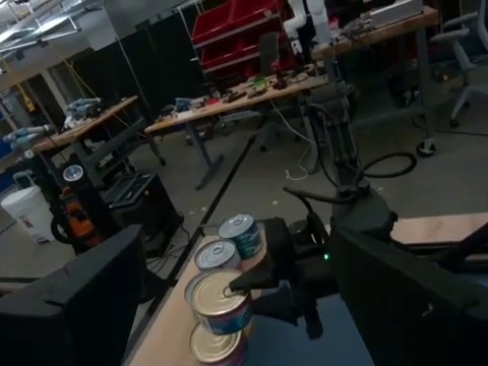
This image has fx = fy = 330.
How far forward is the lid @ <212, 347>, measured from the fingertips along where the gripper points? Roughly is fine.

It's 0.27 m.

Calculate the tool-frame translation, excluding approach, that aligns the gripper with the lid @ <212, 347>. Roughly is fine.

You'd move 0.01 m left and 0.33 m down.

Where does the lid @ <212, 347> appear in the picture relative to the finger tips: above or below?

In the picture, the lid @ <212, 347> is below the finger tips.

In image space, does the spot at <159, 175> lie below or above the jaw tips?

In the shot, the spot at <159, 175> is above the jaw tips.

